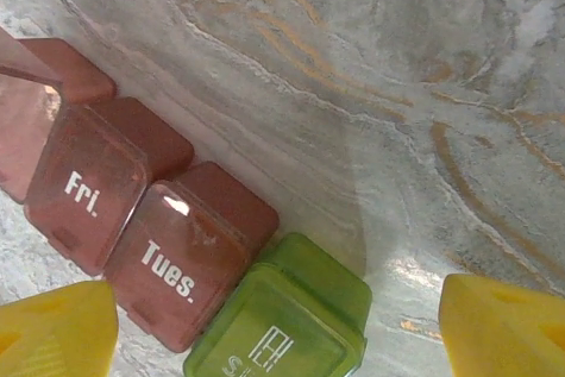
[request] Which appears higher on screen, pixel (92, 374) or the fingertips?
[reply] The fingertips are higher in the camera image.
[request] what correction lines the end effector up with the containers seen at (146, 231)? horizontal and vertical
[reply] You'd go 3.0 centimeters left and 0.4 centimeters up.
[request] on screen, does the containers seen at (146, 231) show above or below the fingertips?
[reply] The containers seen at (146, 231) appears above the fingertips in the shot.
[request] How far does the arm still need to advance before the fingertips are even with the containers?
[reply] Close to 1.7 centimeters.
